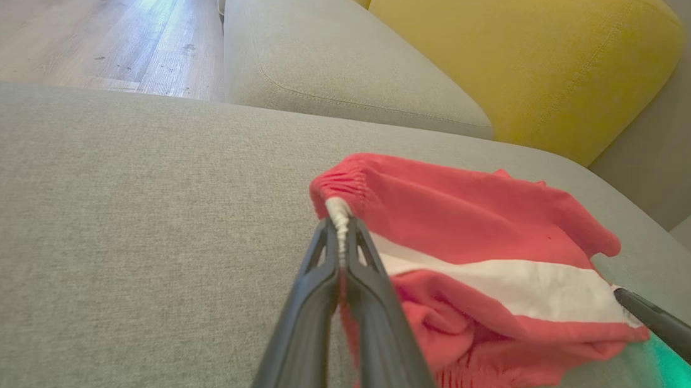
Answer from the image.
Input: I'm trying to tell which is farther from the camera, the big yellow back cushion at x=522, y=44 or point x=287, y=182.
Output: the big yellow back cushion at x=522, y=44
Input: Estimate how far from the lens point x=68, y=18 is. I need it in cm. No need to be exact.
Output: 119 centimeters
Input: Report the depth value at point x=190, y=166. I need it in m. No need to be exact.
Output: 0.23 meters
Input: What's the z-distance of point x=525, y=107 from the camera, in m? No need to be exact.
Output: 0.71 meters
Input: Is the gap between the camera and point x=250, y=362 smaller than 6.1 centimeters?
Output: no
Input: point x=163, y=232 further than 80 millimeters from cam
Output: yes
